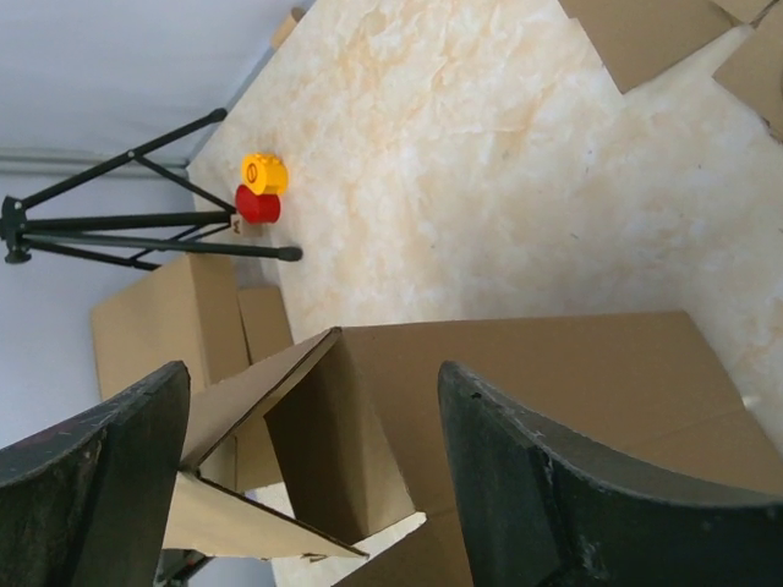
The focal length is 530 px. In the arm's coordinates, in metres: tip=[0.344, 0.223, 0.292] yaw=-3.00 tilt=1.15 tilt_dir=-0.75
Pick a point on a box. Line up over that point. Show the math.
Box: pixel (620, 373)
Spot straight below the gripper: (700, 312)
Error right in the picture ≈ 0.007 m (measured in the arm's xy plane; from this camera angle, the point appears left of the landing spot)
Error up in the picture ≈ -0.020 m
Picture right, in the arm's axes = (cos(yaw), sin(yaw)) = (cos(-3.00), sin(-3.00)) = (-0.990, -0.141)
Picture up, in the arm's axes = (-sin(yaw), cos(yaw)) = (0.141, -0.990)
Move = error right * picture right + error up * picture up = 0.007 * (-0.990, -0.141) + (-0.020) * (0.141, -0.990) = (-0.010, 0.019) m
Goal = tip + move = (0.344, 0.223) + (-0.010, 0.019) = (0.334, 0.242) m
Distance to move = sqrt((-0.010)^2 + 0.019^2) = 0.021 m
Lined up before the move (within 0.02 m)? 0.021 >= 0.02, so no
